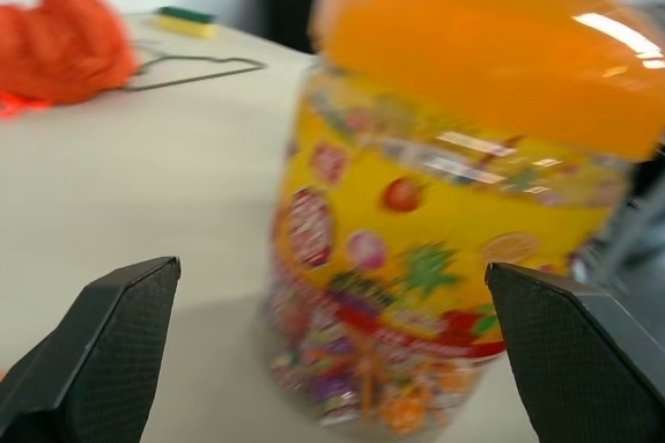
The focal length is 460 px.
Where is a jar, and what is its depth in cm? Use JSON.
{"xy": [444, 233], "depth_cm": 14.0}
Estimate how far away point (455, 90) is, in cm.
12.0
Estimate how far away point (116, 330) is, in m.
0.069
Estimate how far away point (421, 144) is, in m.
0.131
